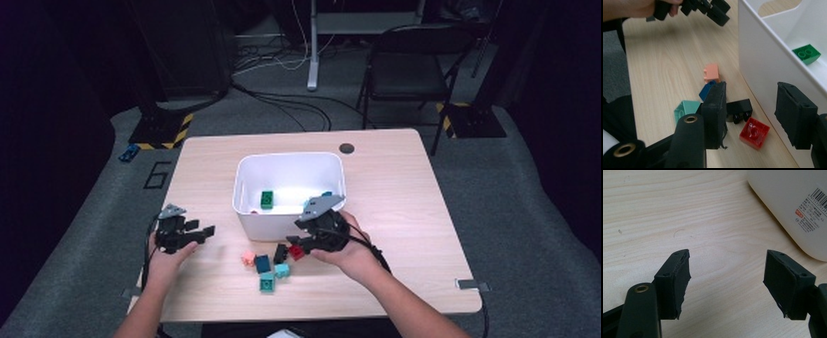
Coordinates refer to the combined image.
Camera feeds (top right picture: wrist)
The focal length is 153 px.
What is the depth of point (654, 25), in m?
0.361
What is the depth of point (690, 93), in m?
0.261
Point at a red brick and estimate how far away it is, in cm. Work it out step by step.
Position in the image: (755, 132)
Edges: (748, 144), (761, 121)
Span in pixels = √((761 - 748)² + (144 - 121)²) = 26 px
Real span ≈ 3.5 cm
Distance from the camera = focal length × real span / span in pixels = 153 × 3.5 / 26 = 20.6 cm
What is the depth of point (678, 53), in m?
0.311
